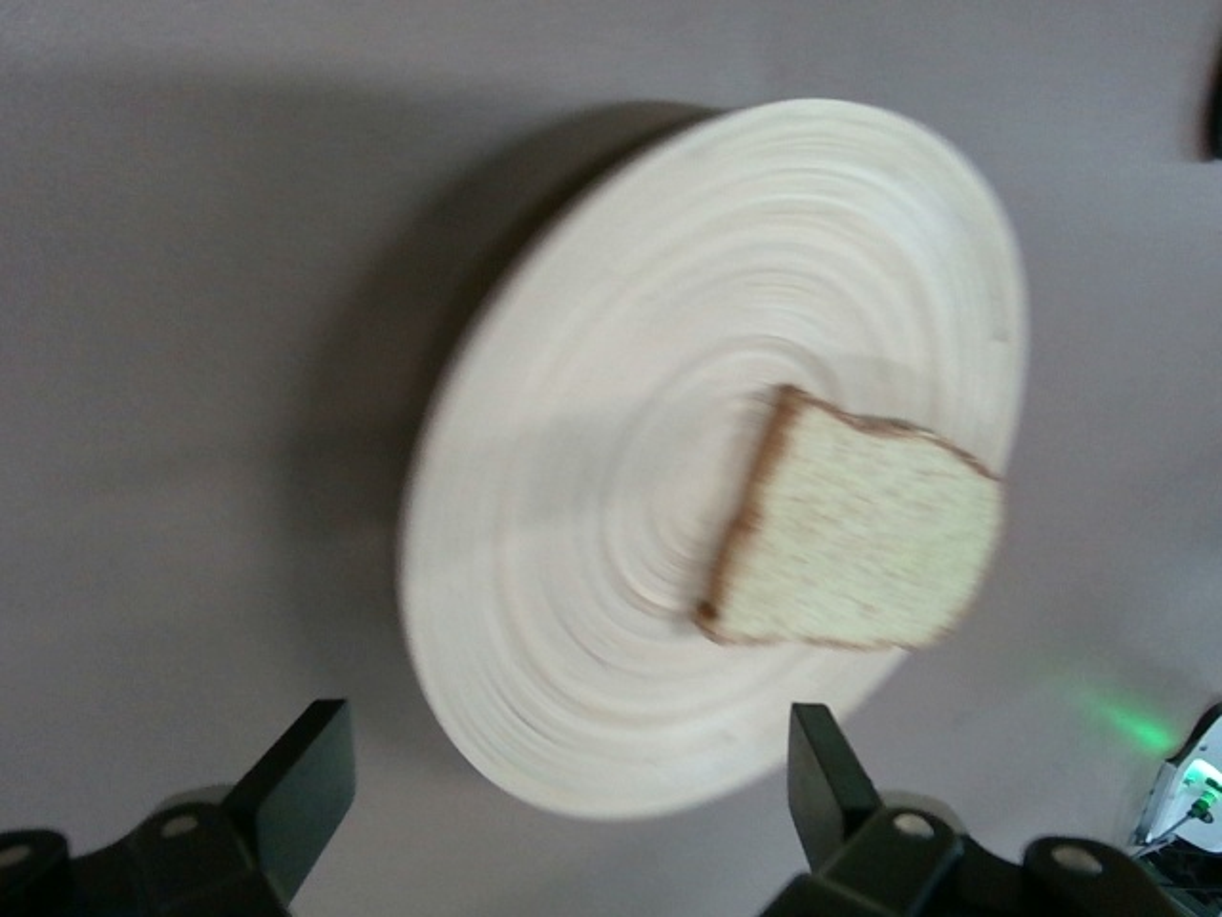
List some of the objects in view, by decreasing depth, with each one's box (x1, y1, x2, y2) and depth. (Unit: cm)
1. bread slice: [697, 386, 1002, 650]; 33.9 cm
2. white round plate: [399, 101, 1025, 818]; 27.2 cm

